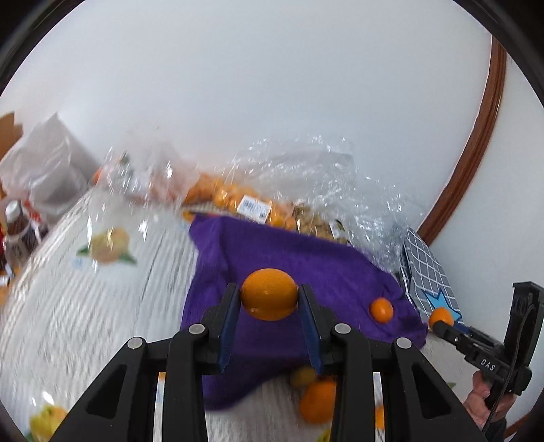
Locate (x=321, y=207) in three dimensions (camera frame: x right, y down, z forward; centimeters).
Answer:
(10.9, -5.9, 42.9)

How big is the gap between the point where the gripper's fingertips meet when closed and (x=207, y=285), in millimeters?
84

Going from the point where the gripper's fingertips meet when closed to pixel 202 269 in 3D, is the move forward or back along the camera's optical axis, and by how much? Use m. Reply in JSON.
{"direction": "forward", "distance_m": 0.057}

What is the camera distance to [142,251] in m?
0.232

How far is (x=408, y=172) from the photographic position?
0.500 m

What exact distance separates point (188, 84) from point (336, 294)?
1.545ft

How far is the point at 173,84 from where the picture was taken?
12.06 inches

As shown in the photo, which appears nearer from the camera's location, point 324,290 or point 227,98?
point 324,290

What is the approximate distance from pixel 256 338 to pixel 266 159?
0.338 metres

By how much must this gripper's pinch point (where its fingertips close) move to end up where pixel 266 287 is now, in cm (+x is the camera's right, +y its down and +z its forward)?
(-0.1, -0.6, -1.6)

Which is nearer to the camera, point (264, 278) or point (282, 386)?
point (264, 278)

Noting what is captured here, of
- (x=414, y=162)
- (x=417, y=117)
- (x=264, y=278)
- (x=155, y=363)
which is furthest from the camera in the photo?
(x=414, y=162)

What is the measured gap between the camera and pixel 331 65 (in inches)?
12.52

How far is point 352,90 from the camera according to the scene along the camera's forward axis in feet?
1.167

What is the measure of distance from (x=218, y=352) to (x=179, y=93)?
1.461ft

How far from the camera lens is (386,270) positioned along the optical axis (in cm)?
36.0

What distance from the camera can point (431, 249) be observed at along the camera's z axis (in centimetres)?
61.3

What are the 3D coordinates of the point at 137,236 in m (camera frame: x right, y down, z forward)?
(-0.180, 0.001, 0.248)

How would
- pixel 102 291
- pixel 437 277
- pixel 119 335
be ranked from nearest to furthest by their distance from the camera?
1. pixel 119 335
2. pixel 102 291
3. pixel 437 277

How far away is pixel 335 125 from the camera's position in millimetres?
408

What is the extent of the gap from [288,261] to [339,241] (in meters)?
0.143

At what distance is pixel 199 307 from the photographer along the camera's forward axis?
0.176 meters

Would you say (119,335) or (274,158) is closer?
(119,335)

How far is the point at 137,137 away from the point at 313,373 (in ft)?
1.690

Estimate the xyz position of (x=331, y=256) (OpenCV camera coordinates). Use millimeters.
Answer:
(115, 38, 371)

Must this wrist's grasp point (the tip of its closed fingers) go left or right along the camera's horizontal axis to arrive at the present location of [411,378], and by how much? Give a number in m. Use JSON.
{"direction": "right", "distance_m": 0.048}

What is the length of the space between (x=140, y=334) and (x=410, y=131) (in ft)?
2.238
